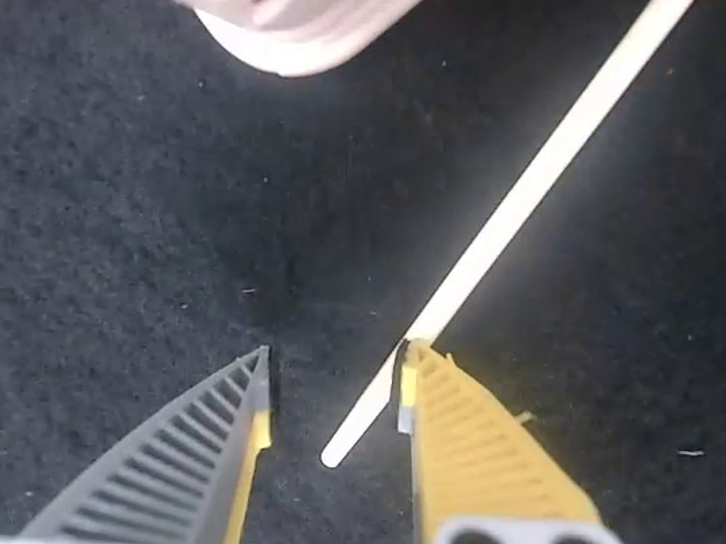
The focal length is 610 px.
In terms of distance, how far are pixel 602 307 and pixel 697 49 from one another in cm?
4.9

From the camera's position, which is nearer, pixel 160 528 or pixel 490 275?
pixel 160 528

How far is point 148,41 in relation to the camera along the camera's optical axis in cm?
11.7

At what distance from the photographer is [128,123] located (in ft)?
0.401

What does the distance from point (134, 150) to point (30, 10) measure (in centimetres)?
3.4

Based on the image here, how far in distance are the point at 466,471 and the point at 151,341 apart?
0.079m

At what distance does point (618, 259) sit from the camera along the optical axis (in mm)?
120

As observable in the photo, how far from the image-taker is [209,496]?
0.277ft

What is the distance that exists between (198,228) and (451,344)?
58mm

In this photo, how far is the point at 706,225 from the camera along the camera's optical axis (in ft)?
0.380

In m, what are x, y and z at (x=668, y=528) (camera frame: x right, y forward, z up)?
(0.065, 0.136, -0.055)

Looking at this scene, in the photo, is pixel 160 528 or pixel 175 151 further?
pixel 175 151

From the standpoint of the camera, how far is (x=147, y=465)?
0.088m

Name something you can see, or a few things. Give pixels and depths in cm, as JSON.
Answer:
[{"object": "chopstick", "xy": [548, 162], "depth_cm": 11.5}]

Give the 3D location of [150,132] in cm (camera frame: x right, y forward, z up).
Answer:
(-4.3, 12.2, 2.8)

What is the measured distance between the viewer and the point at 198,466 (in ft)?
0.291

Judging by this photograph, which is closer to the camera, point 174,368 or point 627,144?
point 627,144

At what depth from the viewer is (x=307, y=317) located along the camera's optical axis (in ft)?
0.430
